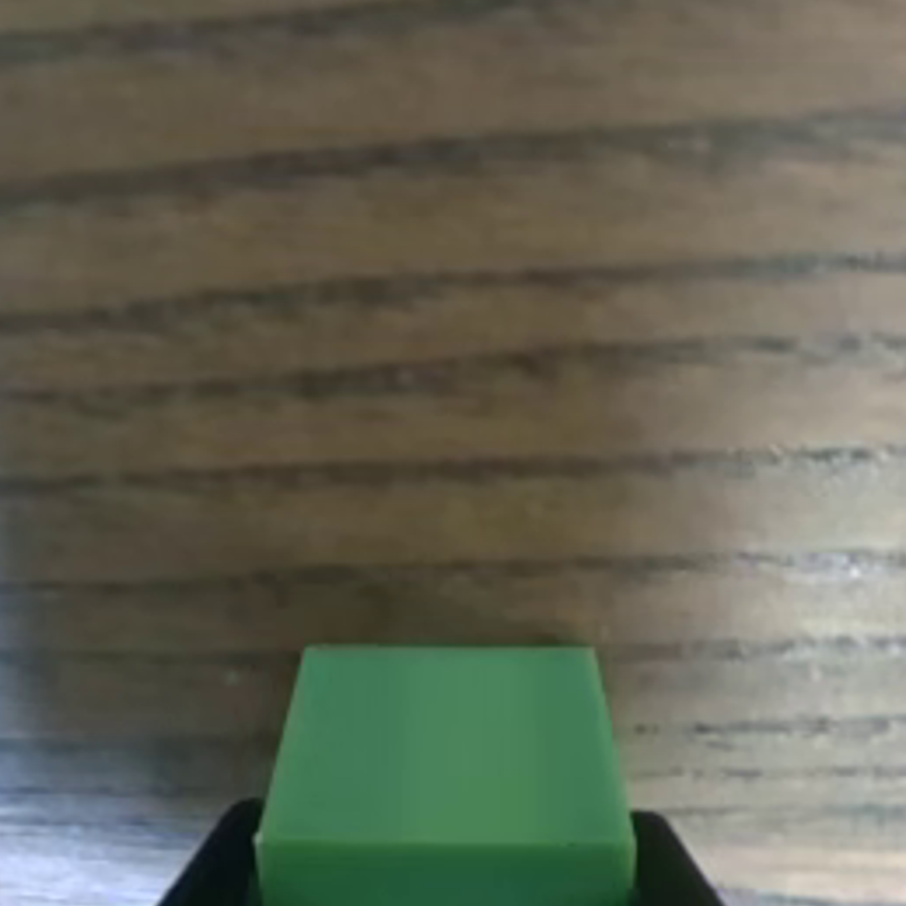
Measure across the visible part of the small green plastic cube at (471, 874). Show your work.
True size ≈ 2.6 cm
Edges: (260, 874), (631, 874)
Size in pixels = 631 − 260 = 371 px
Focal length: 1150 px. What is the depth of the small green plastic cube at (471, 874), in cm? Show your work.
Distance from the camera = focal length × true size / size in pixels = 1150 × 2.6 / 371 = 8.1 cm
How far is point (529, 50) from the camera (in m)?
0.09
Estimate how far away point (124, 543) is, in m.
0.10
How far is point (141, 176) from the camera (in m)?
0.09
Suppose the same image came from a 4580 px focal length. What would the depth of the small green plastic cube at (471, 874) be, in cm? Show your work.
Distance from the camera = focal length × true size / size in pixels = 4580 × 2.6 / 371 = 32.1 cm
